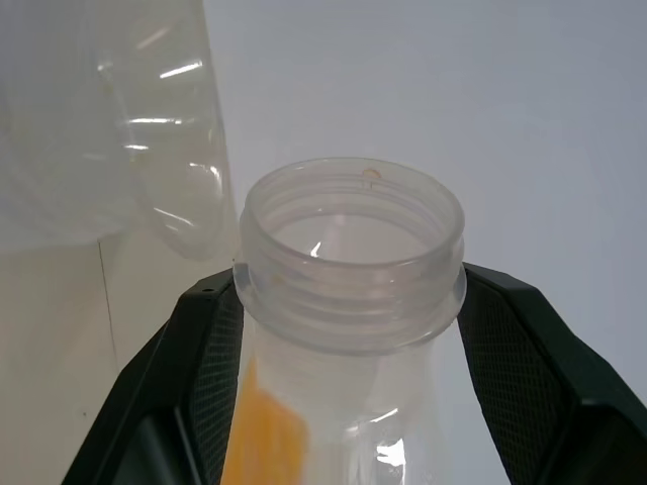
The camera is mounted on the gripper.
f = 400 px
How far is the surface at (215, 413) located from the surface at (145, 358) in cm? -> 1.6
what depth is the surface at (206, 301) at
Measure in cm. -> 7.4
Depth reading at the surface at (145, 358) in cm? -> 6.5
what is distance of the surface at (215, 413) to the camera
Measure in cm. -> 7.0
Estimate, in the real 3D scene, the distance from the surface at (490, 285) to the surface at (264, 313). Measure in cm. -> 4.6
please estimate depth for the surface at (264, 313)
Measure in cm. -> 8.1
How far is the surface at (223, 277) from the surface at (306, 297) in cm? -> 1.7
